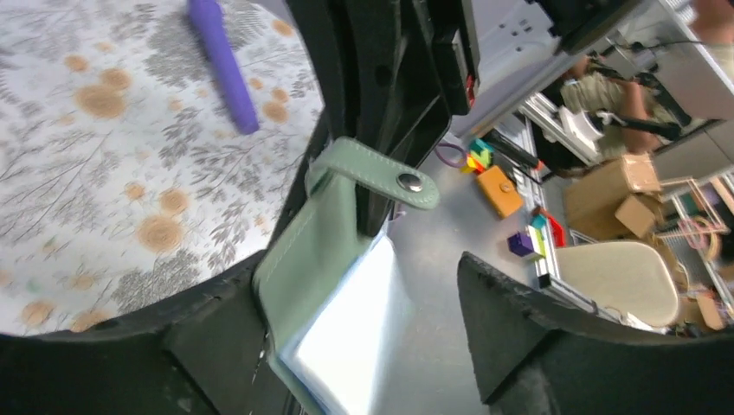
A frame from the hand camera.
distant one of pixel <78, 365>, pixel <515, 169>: Pixel <515, 169>
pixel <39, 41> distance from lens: 40.9 cm
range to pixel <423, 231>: 62.8 cm
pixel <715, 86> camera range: 80.2 cm
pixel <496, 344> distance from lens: 10.2 cm
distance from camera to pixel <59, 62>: 40.9 cm
